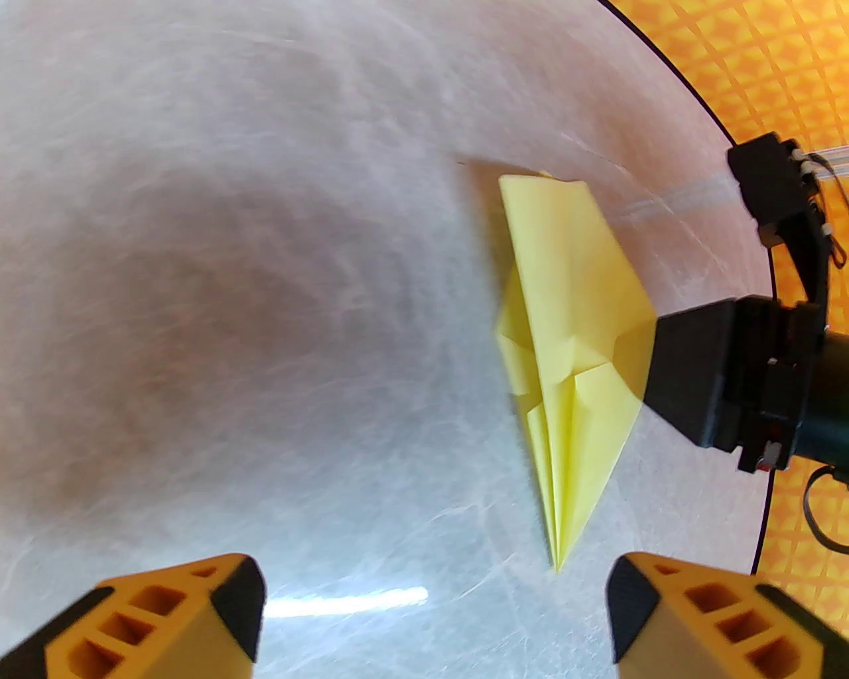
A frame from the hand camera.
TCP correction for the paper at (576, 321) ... 81 mm to the right, 7 mm up
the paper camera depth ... 197 mm
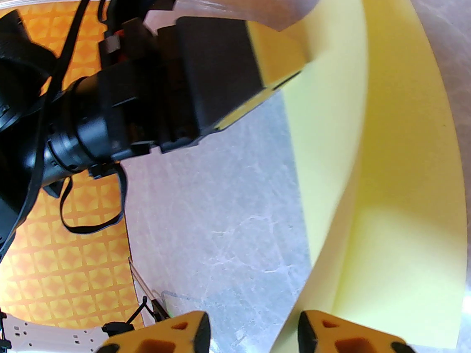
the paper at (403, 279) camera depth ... 117 mm
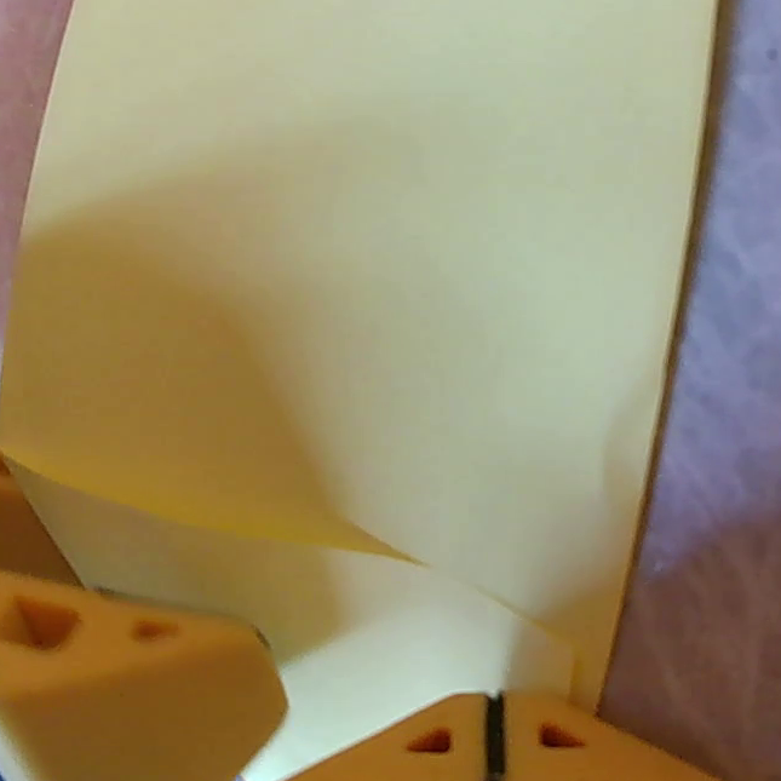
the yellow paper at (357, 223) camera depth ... 94 mm
